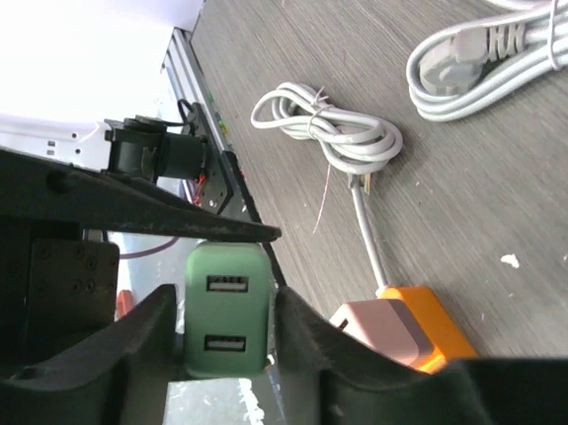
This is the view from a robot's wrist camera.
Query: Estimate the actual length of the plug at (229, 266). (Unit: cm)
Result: 4.0 centimeters.
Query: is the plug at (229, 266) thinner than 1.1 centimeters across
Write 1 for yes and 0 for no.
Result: 0
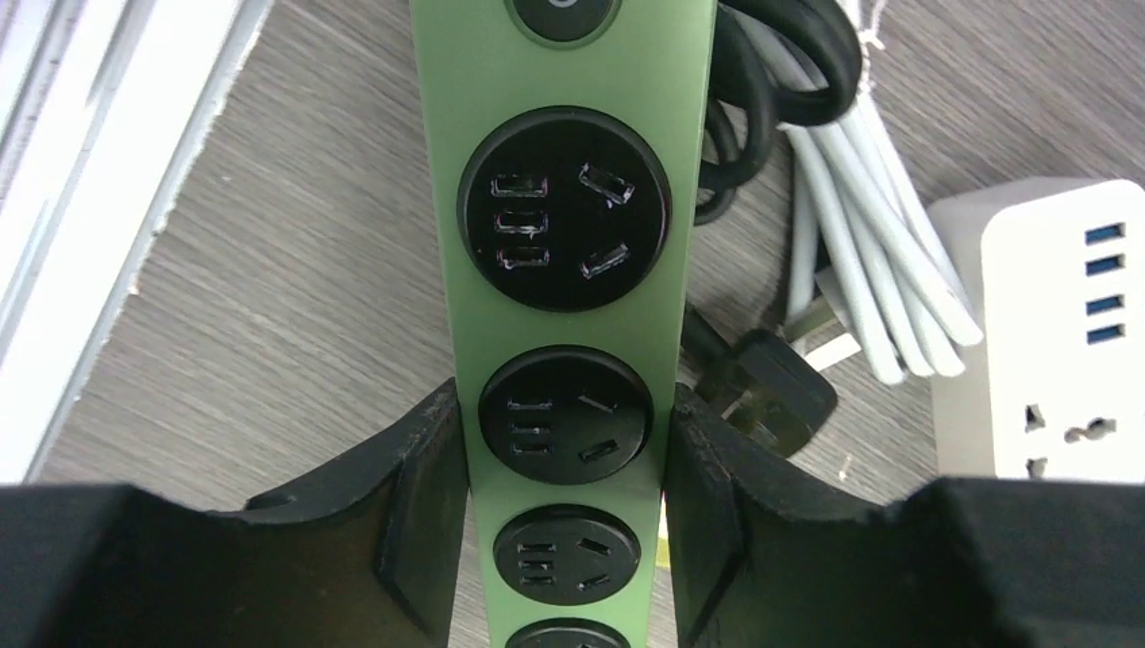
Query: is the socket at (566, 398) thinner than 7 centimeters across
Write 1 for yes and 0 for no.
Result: 1
